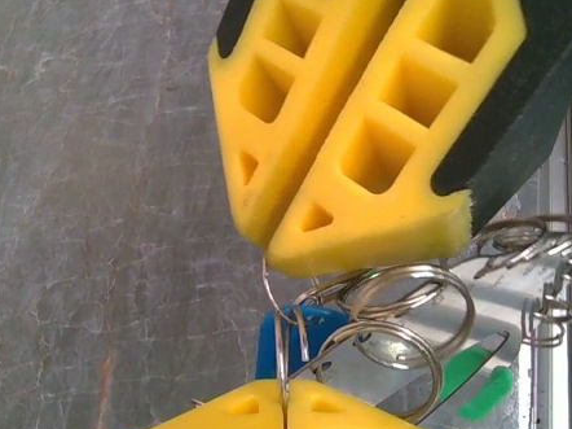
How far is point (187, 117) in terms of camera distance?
32.2 centimetres

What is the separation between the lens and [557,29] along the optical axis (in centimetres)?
7.0

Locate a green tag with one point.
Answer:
[492,390]

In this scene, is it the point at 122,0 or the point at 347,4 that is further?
the point at 122,0

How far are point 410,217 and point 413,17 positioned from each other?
0.103ft

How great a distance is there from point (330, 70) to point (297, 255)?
0.110ft

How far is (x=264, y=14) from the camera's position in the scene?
0.310 feet

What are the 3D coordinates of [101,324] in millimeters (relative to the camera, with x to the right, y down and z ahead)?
(-92, 55, 250)

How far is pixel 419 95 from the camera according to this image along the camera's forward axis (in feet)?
0.28

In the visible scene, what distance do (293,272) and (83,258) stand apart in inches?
8.00

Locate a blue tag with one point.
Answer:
(312, 327)

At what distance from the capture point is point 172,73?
34.4cm

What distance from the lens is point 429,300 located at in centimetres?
12.8

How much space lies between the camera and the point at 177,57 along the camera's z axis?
35.2 centimetres

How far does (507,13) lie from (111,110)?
29.6cm

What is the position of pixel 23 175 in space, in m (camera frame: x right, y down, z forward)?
(-0.158, -0.023, 0.303)

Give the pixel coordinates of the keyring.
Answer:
(281, 354)

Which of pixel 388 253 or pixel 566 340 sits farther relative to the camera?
pixel 566 340

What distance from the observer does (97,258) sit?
27.0 cm

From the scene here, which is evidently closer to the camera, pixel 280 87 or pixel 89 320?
pixel 280 87
